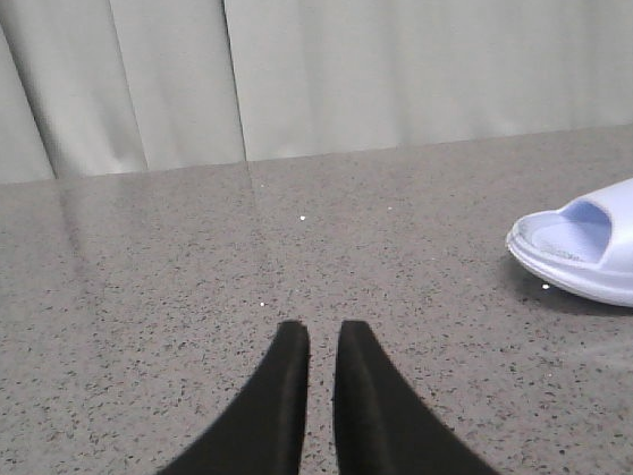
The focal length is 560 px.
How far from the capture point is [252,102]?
1.984 ft

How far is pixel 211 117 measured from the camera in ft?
2.002

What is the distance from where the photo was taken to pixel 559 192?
447mm

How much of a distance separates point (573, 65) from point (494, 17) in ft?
0.322

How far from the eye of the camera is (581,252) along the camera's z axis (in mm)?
314

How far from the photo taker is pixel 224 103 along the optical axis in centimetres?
60.3

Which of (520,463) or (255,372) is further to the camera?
(520,463)

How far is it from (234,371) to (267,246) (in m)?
0.149

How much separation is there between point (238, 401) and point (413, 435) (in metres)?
0.025

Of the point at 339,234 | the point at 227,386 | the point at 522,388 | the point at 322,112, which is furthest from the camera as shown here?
the point at 322,112

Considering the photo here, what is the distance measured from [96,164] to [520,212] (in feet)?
1.524

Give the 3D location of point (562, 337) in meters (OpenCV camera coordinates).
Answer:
(0.120, 0.049, 0.278)

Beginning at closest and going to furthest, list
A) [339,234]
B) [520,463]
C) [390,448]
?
[390,448]
[520,463]
[339,234]

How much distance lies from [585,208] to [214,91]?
0.402 m

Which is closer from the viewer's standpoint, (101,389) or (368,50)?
(101,389)

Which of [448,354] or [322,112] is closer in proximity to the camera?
[448,354]

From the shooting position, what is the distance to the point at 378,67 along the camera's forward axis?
592mm

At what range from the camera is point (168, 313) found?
0.347 m

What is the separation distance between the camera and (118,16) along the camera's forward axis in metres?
0.563

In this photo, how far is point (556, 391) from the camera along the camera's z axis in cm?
24.4

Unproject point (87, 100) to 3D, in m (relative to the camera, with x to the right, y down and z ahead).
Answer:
(-0.249, -0.150, 0.608)

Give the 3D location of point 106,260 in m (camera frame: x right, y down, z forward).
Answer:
(-0.161, 0.017, 0.435)

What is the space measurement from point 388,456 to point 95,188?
2.006 feet
